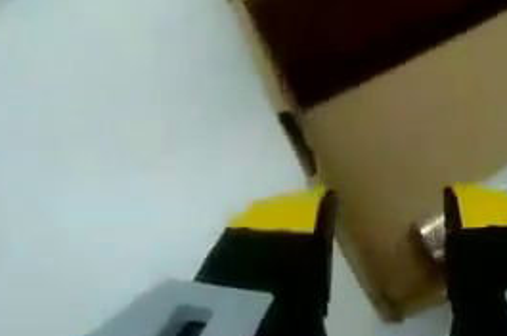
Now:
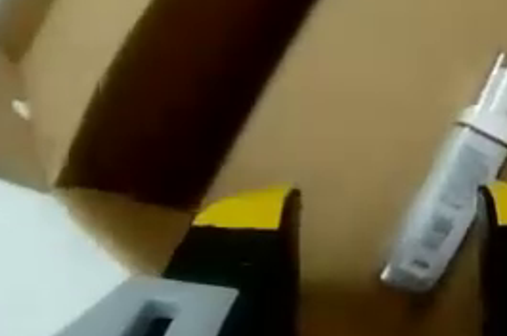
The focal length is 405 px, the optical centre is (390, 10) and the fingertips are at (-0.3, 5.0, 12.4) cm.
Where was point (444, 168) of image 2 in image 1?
out of view
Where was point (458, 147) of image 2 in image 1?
out of view
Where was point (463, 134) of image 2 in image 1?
out of view
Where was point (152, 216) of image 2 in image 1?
[278, 85]
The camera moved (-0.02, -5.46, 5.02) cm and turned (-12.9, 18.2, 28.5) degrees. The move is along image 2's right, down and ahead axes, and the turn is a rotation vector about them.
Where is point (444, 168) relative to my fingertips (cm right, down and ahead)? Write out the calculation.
Same point in image 1: out of view, so can't triangulate
Depth ≈ 16.6 cm
Right of the camera ≈ 2.4 cm
Down from the camera ≈ 6.9 cm
Offset = (right, down, depth) − fingertips = (2.4, 6.9, 16.6) − (-0.3, 5.0, 12.4) = (2.7, 1.9, 4.2) cm
Would closing now pinch that exact spot? no
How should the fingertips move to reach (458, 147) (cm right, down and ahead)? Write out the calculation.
Same point in image 1: out of view, so can't triangulate
Depth ≈ 16.9 cm
Right of the camera ≈ 3.0 cm
Down from the camera ≈ 6.1 cm
Offset = (right, down, depth) − fingertips = (3.0, 6.1, 16.9) − (-0.3, 5.0, 12.4) = (3.3, 1.1, 4.5) cm
Would closing now pinch that exact spot? no
